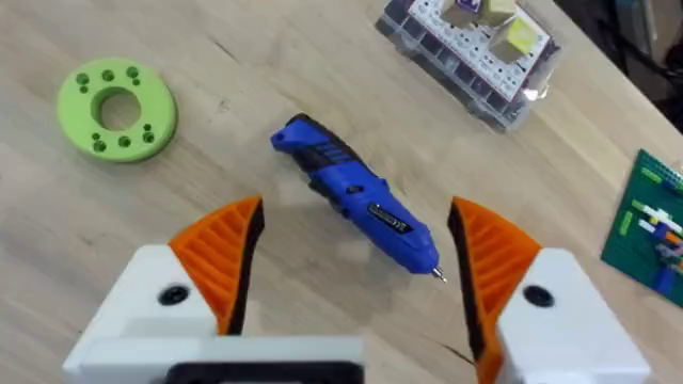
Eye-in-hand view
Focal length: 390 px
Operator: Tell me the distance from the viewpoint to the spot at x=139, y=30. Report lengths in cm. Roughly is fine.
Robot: Roughly 34 cm
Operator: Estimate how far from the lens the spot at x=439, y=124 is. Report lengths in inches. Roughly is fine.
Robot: Roughly 17 in
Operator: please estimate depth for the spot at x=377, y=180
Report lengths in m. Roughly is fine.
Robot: Roughly 0.34 m
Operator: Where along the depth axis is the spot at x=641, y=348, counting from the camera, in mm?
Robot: Roughly 560 mm
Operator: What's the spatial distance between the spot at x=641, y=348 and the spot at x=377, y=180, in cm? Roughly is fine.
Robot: Roughly 51 cm
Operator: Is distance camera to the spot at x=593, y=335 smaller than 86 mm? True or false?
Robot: False
